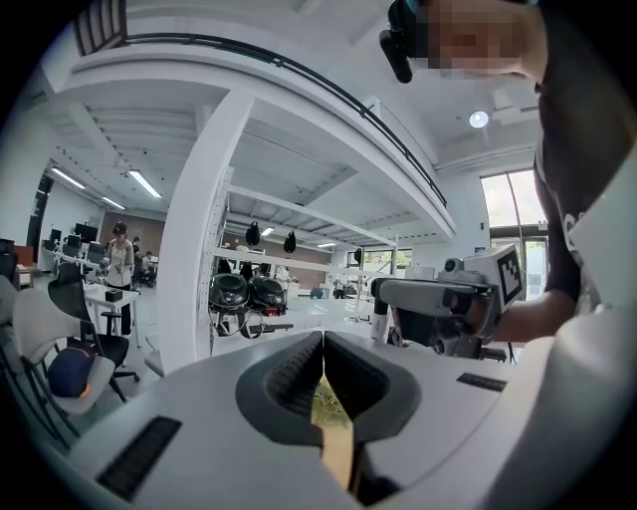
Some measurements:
(1) From the viewpoint of this shot, is the spot at pixel (217, 183) under 0.4 m away?
Solution: no
(2) From the viewpoint of this shot, is the spot at pixel (198, 237) under 0.5 m away?
Solution: no
(3) From the viewpoint of this shot, is the spot at pixel (350, 256) under 4 m away?
Solution: no
(4) From the viewpoint of this shot, is the spot at pixel (270, 262) under 0.45 m away?
Solution: no
(5) From the viewpoint of this shot, is the spot at pixel (315, 195) under 4.6 m away?
Solution: yes
(6) From the viewpoint of this shot, is the spot at pixel (459, 223) under 1.7 m away?
Solution: no
(7) Can you tell how far the spot at pixel (368, 312) is from the camera?
Solution: approx. 1.56 m
(8) Roughly how far is the spot at pixel (270, 262) from the spot at pixel (198, 237) in the actual scene?
Solution: approx. 0.48 m
